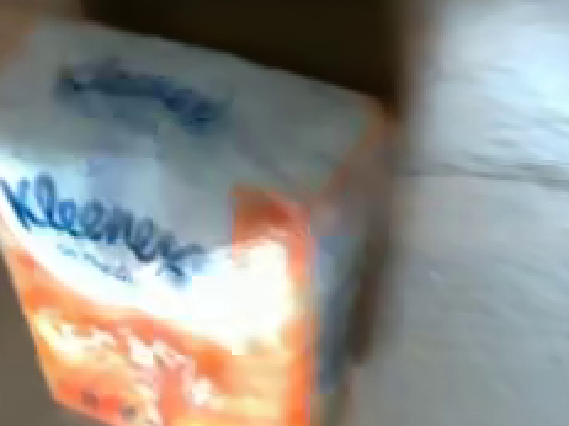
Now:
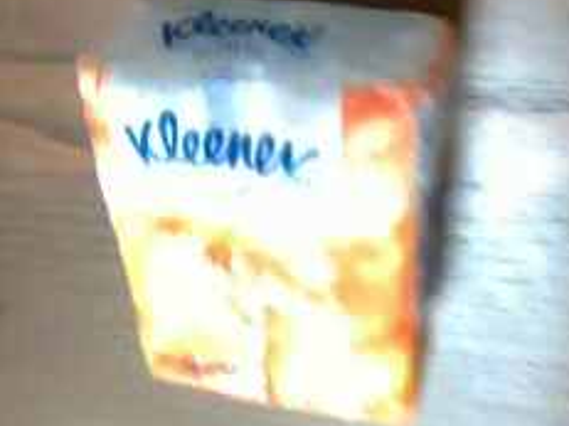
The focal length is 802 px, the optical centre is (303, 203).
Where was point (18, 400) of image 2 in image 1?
[23, 411]
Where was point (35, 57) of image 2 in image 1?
out of view
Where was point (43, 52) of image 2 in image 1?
out of view
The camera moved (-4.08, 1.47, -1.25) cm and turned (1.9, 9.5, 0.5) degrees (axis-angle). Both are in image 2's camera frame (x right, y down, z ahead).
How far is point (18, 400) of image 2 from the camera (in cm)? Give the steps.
Match in image 1: (23, 411)
Lens distortion: small
With the camera's turn undone = (23, 411) rotated by (-1.9, -9.5, -0.5) degrees = (-138, 460)
Disparity in x = -138 - 18 = -156 px
Pixels from centre = -138 - 303 = -441 px
Depth = (focal length × move right - pixels from centre × move ahead) / disparity = (802 × (-4.08) - (-441) × (-1.25)) / (-156) = (-3272.16 - 551.25) / (-156) = -3823.41 / (-156) = 24.5 cm
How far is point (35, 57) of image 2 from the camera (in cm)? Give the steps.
Match in image 1: out of view, so can't triangulate
Estimated depth ≈ 15.3 cm
